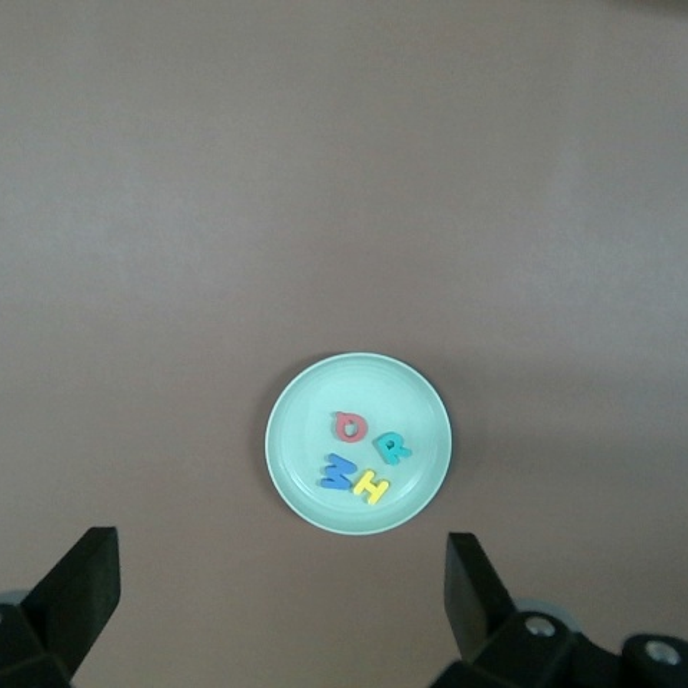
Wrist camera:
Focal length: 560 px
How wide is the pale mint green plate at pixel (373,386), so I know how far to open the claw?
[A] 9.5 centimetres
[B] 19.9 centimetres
B

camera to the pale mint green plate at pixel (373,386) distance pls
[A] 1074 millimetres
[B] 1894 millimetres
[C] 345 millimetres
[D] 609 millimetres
D

